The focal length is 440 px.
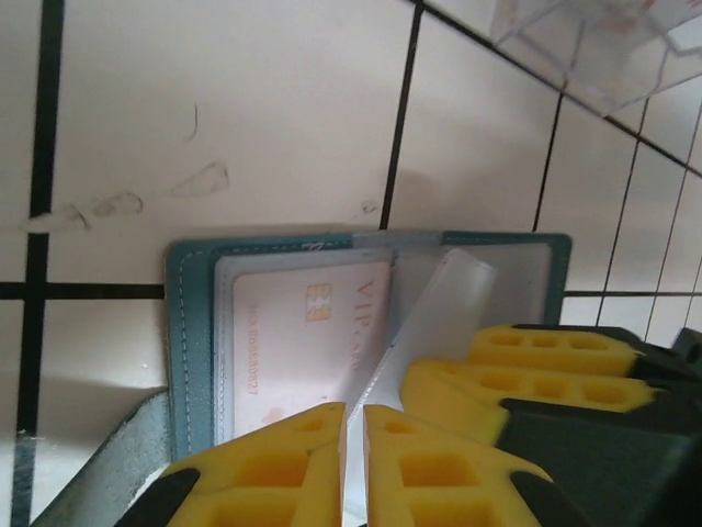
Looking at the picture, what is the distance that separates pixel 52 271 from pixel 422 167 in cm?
12.0

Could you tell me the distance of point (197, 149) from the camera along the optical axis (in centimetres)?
11.1

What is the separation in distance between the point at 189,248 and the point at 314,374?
59 millimetres

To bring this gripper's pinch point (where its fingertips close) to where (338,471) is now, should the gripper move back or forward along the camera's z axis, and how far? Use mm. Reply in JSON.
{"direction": "back", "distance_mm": 30}

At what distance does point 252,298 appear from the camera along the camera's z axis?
12.5 cm

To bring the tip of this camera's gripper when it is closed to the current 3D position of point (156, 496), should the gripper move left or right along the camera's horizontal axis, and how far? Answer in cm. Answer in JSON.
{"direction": "left", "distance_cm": 2.7}

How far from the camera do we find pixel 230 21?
110 millimetres

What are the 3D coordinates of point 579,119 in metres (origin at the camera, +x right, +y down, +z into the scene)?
(0.119, -0.076, 0.221)

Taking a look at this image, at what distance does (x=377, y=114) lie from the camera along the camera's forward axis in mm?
143

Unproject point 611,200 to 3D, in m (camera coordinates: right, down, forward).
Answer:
(0.160, -0.040, 0.262)

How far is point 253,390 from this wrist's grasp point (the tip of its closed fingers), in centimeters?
4.7

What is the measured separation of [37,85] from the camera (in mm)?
89

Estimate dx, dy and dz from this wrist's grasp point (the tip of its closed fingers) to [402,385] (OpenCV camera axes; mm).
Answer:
(15, 3, 43)

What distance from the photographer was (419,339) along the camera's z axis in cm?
13.4

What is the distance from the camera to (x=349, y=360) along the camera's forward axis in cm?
15.1

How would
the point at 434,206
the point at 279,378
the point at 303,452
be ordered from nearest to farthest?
the point at 303,452 < the point at 279,378 < the point at 434,206

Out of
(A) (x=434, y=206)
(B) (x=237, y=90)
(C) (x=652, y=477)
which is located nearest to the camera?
(C) (x=652, y=477)

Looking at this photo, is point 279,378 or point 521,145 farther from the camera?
point 521,145

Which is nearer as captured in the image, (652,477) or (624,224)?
(652,477)

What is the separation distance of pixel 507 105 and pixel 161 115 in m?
0.14

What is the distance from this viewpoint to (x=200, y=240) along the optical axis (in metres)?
0.11

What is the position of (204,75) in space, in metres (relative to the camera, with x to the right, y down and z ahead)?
(-0.036, -0.048, 0.108)

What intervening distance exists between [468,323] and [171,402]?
88 mm

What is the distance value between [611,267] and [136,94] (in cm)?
28.7

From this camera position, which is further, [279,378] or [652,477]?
[279,378]

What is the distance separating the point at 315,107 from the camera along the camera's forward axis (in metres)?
0.13

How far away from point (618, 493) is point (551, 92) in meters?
0.17
